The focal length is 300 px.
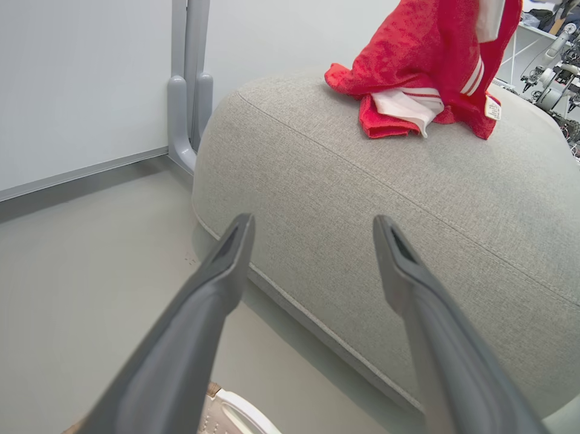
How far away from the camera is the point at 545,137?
19.46 inches

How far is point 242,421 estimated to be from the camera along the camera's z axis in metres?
0.280

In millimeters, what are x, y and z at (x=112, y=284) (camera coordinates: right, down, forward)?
(-282, 107, 484)

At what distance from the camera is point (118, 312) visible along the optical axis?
455 mm

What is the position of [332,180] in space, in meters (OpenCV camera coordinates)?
(0.046, -0.040, 0.320)

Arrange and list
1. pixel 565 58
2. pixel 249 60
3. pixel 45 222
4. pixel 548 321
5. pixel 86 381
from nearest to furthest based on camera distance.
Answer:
pixel 548 321 < pixel 86 381 < pixel 45 222 < pixel 249 60 < pixel 565 58

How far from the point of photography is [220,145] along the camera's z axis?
39.2 cm

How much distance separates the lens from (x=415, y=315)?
0.070 m

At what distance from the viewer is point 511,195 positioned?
11.88 inches

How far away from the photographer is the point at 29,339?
398 millimetres

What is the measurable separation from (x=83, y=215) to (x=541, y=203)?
0.712m

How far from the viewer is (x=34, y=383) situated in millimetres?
366

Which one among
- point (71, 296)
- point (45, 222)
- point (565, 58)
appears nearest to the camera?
point (71, 296)

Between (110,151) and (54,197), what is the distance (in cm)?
14.0

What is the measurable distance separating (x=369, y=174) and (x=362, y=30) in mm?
921

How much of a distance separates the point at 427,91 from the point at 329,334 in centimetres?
33.8

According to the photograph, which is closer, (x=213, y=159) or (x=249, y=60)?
(x=213, y=159)

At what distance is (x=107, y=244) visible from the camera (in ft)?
1.752

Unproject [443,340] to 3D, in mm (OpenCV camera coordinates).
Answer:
(33, 26, 62)

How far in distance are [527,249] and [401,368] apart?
0.623 feet

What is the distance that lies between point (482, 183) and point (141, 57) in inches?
22.16
